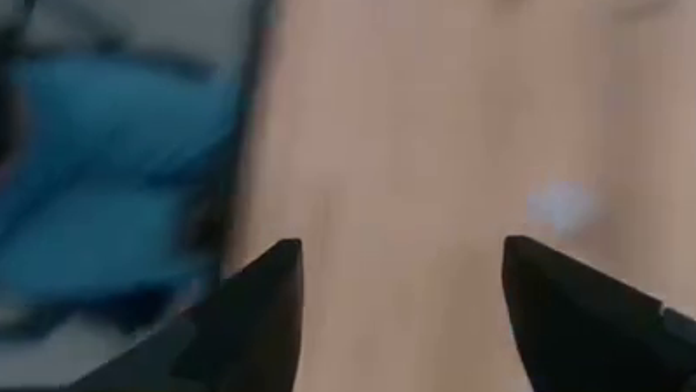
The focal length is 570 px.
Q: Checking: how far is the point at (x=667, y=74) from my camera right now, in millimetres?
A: 381 millimetres
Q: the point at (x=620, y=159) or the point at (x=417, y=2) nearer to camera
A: the point at (x=620, y=159)
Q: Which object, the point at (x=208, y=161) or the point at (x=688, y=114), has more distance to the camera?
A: the point at (x=208, y=161)
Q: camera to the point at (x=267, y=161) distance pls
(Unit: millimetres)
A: 510 millimetres
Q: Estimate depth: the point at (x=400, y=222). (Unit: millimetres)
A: 445 millimetres
